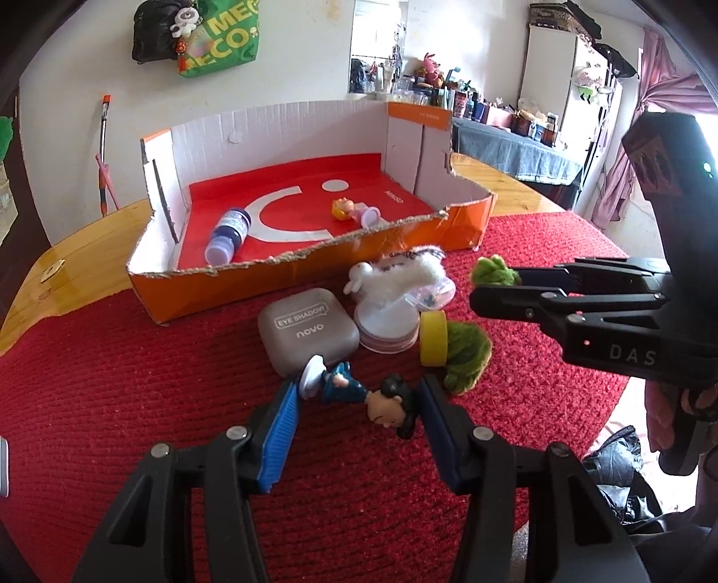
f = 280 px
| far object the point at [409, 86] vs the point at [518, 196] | the point at [409, 86] |
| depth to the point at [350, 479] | 10.4 cm |
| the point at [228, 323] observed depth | 15.9 cm |
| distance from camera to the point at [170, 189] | 21.2 cm |
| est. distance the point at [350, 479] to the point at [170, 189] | 29.5 cm |
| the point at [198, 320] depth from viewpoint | 15.9 cm |
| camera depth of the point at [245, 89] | 86.3 cm |
